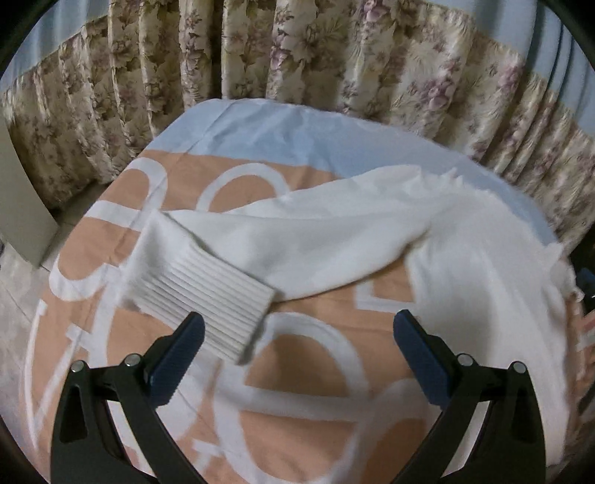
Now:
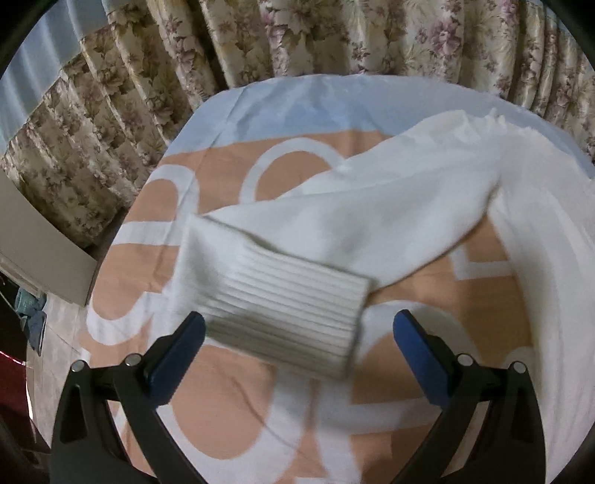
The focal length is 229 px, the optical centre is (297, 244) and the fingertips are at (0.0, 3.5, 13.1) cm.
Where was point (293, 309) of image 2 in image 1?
[213, 300]
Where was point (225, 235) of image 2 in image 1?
[177, 233]
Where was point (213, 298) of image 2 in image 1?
[156, 278]
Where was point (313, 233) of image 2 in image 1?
[242, 246]
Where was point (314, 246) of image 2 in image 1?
[241, 256]
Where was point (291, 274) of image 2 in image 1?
[217, 274]
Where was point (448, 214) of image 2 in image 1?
[358, 254]
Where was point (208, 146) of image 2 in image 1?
[185, 151]
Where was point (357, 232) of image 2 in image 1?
[278, 253]
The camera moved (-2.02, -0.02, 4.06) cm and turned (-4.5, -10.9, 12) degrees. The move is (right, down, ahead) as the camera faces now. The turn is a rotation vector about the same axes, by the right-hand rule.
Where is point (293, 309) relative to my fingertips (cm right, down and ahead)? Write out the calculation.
Match in image 1: (213, 300)
Lens distortion: too large to triangulate
Estimated depth ≈ 13.1 cm
Right of the camera = (x - centre x) × depth / focal length = (293 - 297) × 13.1 / 229 = -0.2 cm
Down from the camera = (y - centre y) × depth / focal length = (309 - 244) × 13.1 / 229 = 3.7 cm
From the fingertips = (right, down, depth) - fingertips = (-0.2, 3.7, 13.1) - (0.0, 3.5, 13.1) = (-0.2, 0.2, 0.0) cm
Between the fingers? yes
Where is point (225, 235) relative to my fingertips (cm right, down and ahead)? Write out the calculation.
Match in image 1: (177, 233)
Lens distortion: too large to triangulate
Estimated depth ≈ 15.6 cm
Right of the camera = (x - centre x) × depth / focal length = (225 - 297) × 15.6 / 229 = -4.9 cm
Down from the camera = (y - centre y) × depth / focal length = (235 - 244) × 15.6 / 229 = -0.6 cm
From the fingertips = (right, down, depth) - fingertips = (-4.9, -0.6, 15.6) - (0.0, 3.5, 13.1) = (-4.9, -4.1, 2.5) cm
Between the fingers? no
